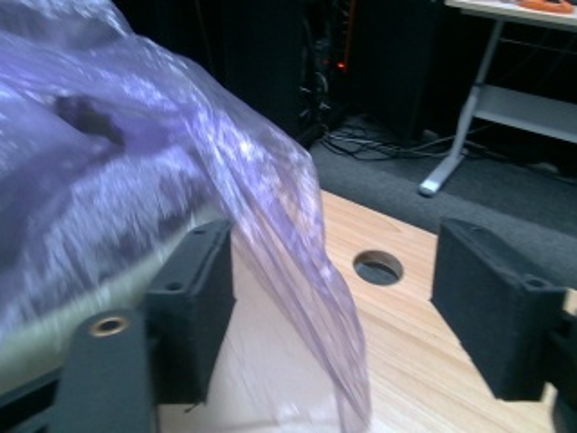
**Estimate the distance between the camera and point 531,415. Roughly is fine.**
27 cm

**Measure point 448,206 to point 341,55, straight line. Roughly is fine.**
95 cm

**Quick one: depth of point 448,206? Roughly is fine.**
161 cm

**what is distance between point 291,105 and point 558,202
Roughly is fine.**
122 cm

**Distance from point 451,114 to point 421,405? Roughly is fine.**
181 cm

**how far behind point 421,405, depth-wise, is point 451,114? Roughly is fine.**
156 cm

**Compute the depth of point 558,202 in camera coordinates. Roughly is fine.**
166 cm

